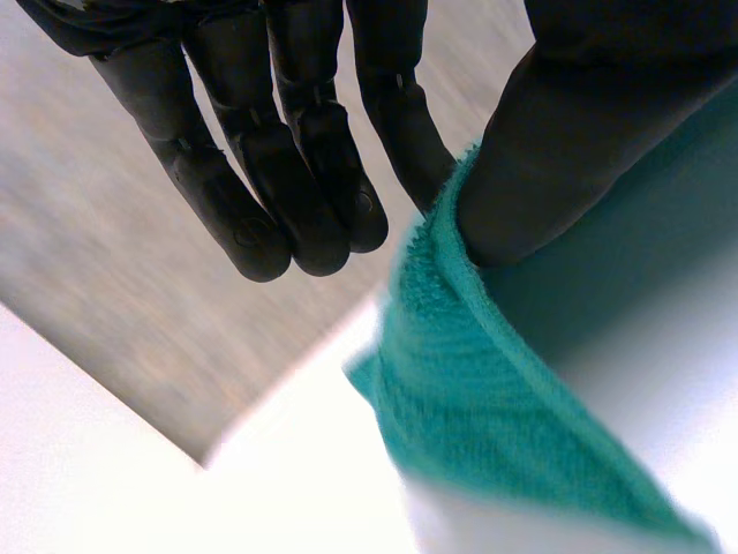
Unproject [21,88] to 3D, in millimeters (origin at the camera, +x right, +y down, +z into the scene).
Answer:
(-373, -206, 481)

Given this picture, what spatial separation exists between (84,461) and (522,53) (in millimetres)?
722

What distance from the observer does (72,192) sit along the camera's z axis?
511 millimetres

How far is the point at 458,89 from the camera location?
0.589m

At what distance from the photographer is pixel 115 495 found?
19.35 inches

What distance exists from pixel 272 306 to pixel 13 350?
28.6cm

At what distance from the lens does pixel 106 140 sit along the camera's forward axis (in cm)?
50.9

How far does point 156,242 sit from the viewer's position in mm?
540

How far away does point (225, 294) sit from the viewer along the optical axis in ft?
1.872

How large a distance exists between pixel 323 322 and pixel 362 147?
0.234m

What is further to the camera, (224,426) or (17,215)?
(224,426)

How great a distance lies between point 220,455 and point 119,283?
0.247 m

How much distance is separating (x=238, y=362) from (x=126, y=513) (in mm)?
201

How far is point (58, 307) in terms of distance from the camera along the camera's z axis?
20.79 inches

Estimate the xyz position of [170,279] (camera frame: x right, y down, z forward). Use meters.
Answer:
(-0.245, -0.001, 0.552)

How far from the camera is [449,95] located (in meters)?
0.588

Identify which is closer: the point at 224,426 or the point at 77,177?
the point at 77,177

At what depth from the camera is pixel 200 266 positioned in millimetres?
557

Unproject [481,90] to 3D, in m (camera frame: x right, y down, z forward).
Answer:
(0.147, -0.252, 0.596)

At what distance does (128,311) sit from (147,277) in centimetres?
4.7
